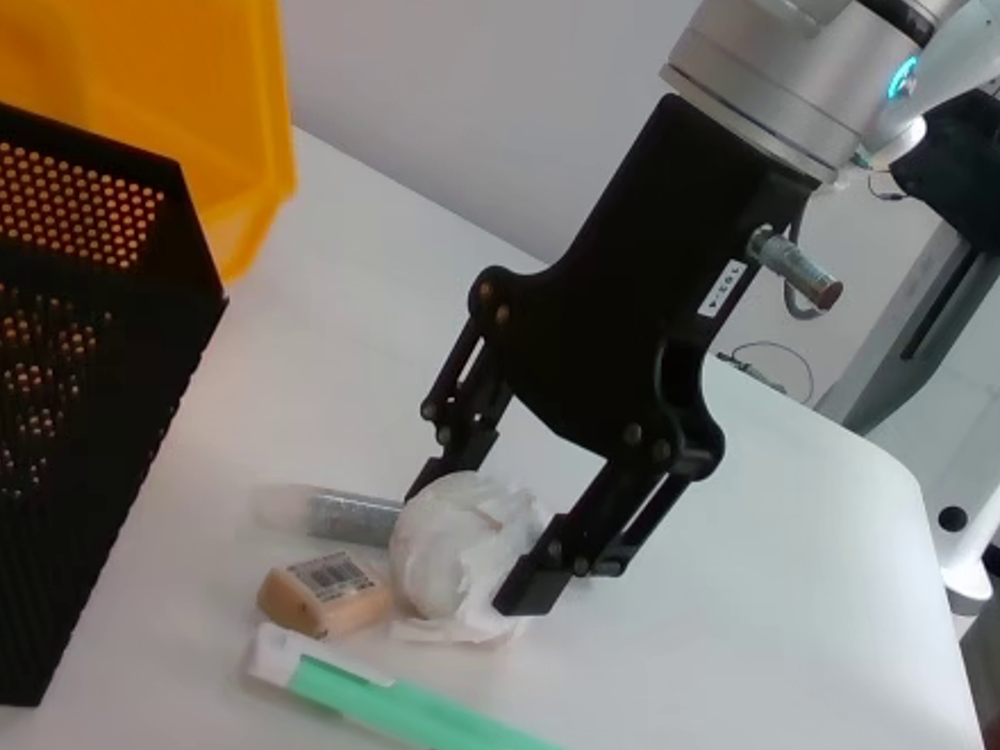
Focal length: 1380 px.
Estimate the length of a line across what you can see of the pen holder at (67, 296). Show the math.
True size ≈ 11.6 cm
Opposite edges: (65, 128), (65, 644)
Size in pixels = 644 - 128 = 516 px
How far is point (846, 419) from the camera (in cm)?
216.9
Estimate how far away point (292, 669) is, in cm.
35.0
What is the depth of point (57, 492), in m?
0.283
